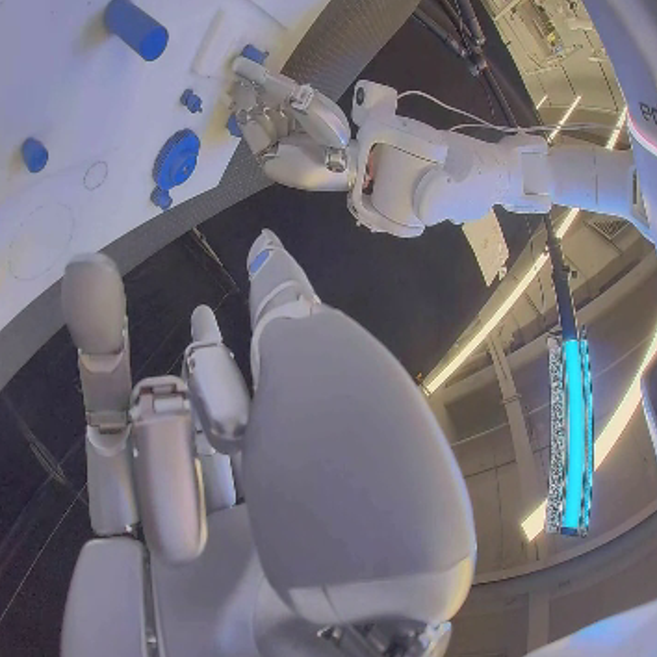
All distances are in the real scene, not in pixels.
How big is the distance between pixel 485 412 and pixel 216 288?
2.824 m

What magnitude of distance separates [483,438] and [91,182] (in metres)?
3.194

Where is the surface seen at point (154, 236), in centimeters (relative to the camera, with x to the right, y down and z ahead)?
(-26.0, -12.0, 31.5)

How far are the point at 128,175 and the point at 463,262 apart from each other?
4.248 feet

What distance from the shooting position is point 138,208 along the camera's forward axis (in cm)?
22.2

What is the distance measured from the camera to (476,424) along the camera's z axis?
8.152ft

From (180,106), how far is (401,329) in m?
1.162

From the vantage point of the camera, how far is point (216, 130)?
0.266 meters

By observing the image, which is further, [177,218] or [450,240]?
[450,240]

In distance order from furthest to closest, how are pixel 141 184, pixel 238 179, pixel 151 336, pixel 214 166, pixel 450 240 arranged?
pixel 450 240 > pixel 151 336 > pixel 238 179 > pixel 214 166 > pixel 141 184

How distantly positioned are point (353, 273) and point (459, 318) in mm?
585

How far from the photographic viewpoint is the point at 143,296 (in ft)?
2.409

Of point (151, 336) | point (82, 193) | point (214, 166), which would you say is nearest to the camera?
point (82, 193)

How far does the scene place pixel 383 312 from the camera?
119.2 cm

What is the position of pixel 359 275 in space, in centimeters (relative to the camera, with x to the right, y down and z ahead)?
(14.2, -19.3, 114.6)

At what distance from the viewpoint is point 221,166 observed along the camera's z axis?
35.4 cm

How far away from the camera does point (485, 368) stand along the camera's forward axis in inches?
104.58

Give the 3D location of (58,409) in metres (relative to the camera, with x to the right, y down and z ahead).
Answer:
(-0.748, 0.172, 0.414)

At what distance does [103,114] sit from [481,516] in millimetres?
3476

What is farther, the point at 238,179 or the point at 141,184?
the point at 238,179

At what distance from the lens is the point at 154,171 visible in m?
0.201

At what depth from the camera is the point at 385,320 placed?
1.201 metres

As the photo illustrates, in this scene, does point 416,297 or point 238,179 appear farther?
point 416,297
